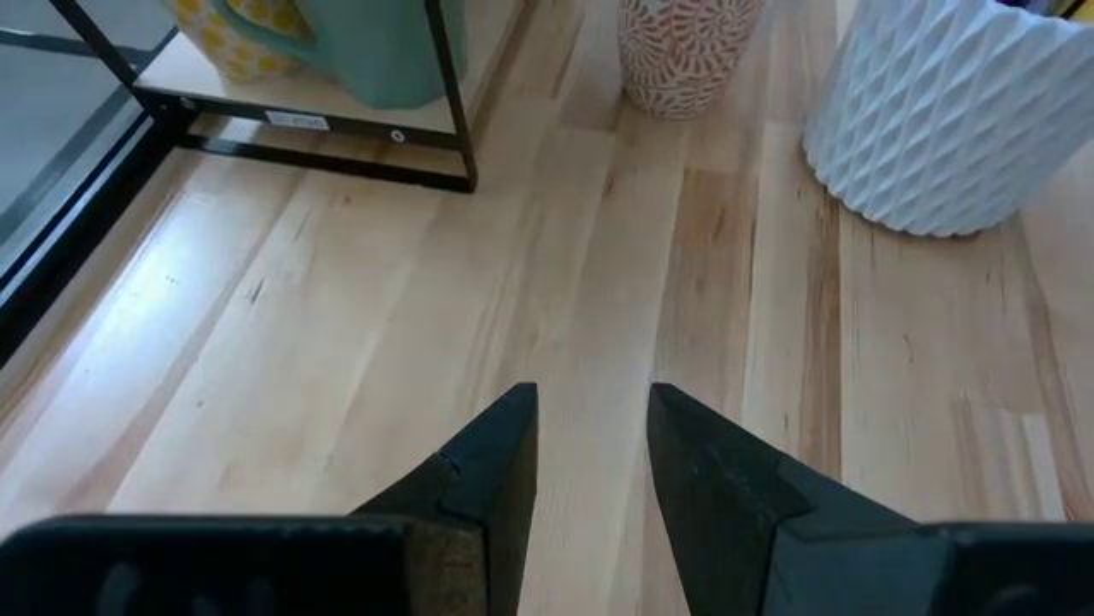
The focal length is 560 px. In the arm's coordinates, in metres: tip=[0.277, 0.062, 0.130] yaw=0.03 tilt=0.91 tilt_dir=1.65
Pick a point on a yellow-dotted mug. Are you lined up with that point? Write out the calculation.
Yellow-dotted mug: pixel (241, 59)
Spot straight below the gripper: (596, 540)
Offset right in the picture ≈ -0.182 m
Offset up in the picture ≈ 0.232 m
Picture right, in the arm's axes = (cos(yaw), sin(yaw)) = (cos(0.03), sin(0.03)) = (1.000, 0.030)
Picture up, in the arm's axes = (-sin(yaw), cos(yaw)) = (-0.030, 1.000)
Move = offset right × picture right + offset up × picture up = -0.182 × (1.000, 0.030) + 0.232 × (-0.030, 1.000) = (-0.189, 0.227) m
New position = tip + move = (0.277, 0.062) + (-0.189, 0.227) = (0.088, 0.289) m
Length of the move = √((-0.189)² + 0.227²) = 0.295 m
Lined up (within 0.02 m)? 0.295 ≥ 0.02, so no
